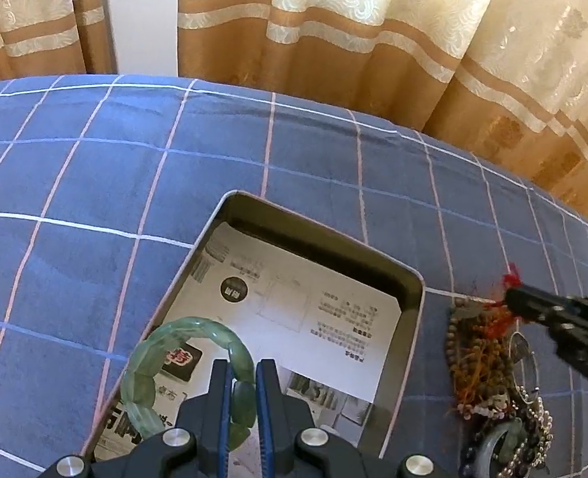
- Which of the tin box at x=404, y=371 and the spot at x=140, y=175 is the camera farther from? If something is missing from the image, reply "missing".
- Seen from the camera, of the tin box at x=404, y=371 and the spot at x=140, y=175 the further one is the spot at x=140, y=175.
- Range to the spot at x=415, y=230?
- In this image, the depth of the spot at x=415, y=230 is roughly 12.2 inches.
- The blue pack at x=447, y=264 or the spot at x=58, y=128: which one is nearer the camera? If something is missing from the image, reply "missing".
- missing
